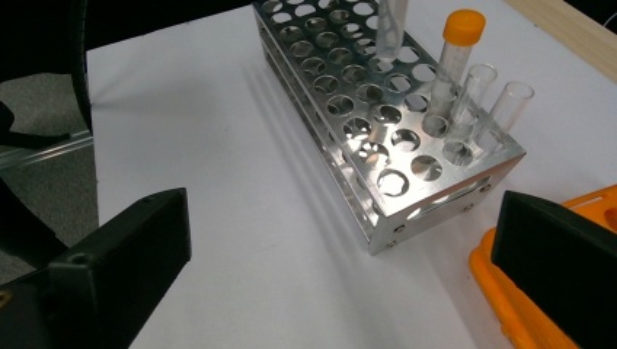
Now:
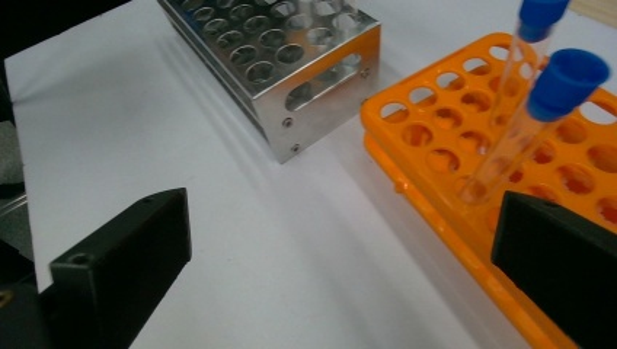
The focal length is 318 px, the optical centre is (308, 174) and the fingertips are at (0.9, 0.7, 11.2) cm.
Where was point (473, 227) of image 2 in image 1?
out of view
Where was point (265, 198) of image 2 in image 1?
[352, 291]
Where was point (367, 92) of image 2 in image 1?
[477, 202]
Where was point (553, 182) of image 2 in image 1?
out of view
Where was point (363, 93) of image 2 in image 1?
[471, 201]
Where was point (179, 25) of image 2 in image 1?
[278, 63]
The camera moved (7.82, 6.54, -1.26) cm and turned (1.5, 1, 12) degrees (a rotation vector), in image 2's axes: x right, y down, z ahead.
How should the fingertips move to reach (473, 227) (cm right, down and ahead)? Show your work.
Same point in image 1: out of view, so can't triangulate
Depth ~ 15.6 cm
Right of the camera = (x - centre x) * depth / focal length = (473 - 308) * 15.6 / 318 = 8.1 cm
Down from the camera = (y - centre y) * depth / focal length = (227 - 174) * 15.6 / 318 = 2.6 cm
Offset = (right, down, depth) - fingertips = (8.1, 2.6, 15.6) - (0.9, 0.7, 11.2) = (7.2, 1.9, 4.4) cm
If I closed now, would that point be between the fingertips? no
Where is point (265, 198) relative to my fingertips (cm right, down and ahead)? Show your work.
Same point in image 1: (352, 291)
Lens distortion: small
Without the rotation = (352, 291) rotated by (-1.5, -1, -12) degrees = (371, 289)
Shift in x = 371 - 265 = 106 px
Pixels from centre = 371 - 308 = 63 px
Depth = (focal length * move right - pixels from centre * move ahead) / shift = (318 * 7.82 - 63 * (-1.26)) / 106 = (2486.76 - (-79.38)) / 106 = 2566.14 / 106 = 24.2 cm
Right of the camera = (x - centre x) * depth / focal length = (265 - 308) * 24.2 / 318 = -3.3 cm
Down from the camera = (y - centre y) * depth / focal length = (198 - 174) * 24.2 / 318 = 1.8 cm
Offset = (right, down, depth) - fingertips = (-3.3, 1.8, 24.2) - (0.9, 0.7, 11.2) = (-4.2, 1.1, 13.0) cm
If I closed now, would that point be between the fingertips? no
